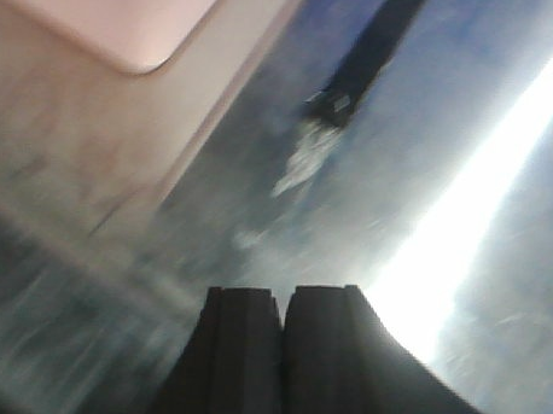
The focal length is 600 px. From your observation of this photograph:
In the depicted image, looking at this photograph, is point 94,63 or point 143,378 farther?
point 94,63

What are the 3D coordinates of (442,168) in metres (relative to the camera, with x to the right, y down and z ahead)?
(0.067, -0.016, 0.239)

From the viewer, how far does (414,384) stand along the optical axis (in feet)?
0.260

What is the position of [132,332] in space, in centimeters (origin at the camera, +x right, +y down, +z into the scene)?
(-4.5, 3.9, 18.9)

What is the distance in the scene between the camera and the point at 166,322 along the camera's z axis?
0.637 ft

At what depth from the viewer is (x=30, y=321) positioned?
7.03 inches

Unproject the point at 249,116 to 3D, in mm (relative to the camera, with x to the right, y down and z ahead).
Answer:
(-11, -36, 233)

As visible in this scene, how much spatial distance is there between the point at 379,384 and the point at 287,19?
0.204m

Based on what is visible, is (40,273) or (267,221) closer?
(40,273)

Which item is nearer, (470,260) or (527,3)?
(470,260)

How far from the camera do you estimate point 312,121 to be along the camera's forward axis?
23.7 centimetres

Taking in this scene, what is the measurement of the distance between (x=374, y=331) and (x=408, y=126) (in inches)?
6.47

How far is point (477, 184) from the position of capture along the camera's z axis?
0.239 m

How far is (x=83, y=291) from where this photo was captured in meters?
0.189

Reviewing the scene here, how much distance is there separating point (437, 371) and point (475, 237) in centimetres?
5.4

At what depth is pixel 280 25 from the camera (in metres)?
0.252

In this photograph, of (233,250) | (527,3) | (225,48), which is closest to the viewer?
(233,250)

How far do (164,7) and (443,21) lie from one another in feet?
0.414

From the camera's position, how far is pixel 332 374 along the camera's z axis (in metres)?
0.087

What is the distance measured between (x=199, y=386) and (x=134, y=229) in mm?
130

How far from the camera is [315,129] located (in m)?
0.236

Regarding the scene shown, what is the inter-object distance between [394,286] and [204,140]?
88 mm

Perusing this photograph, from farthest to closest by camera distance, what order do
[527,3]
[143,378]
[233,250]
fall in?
1. [527,3]
2. [233,250]
3. [143,378]
